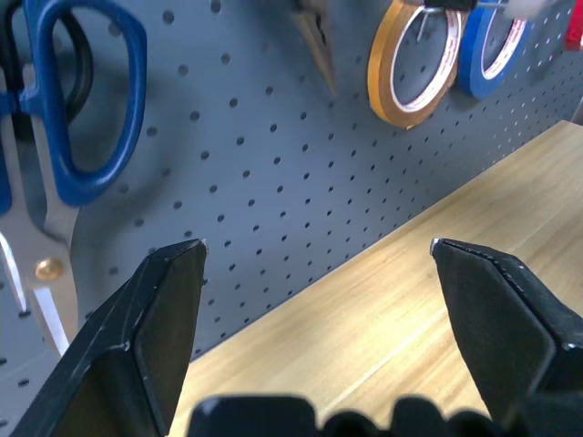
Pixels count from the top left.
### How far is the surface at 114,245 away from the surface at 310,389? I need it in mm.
About 179 mm, straight-line.

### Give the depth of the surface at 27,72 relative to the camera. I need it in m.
It's 0.118 m away.

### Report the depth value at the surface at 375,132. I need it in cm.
Depth: 29.1 cm.

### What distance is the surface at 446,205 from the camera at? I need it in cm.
The depth is 41.9 cm.

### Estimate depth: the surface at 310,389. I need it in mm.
Estimated at 276 mm.

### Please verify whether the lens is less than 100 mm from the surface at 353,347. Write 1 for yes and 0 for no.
0

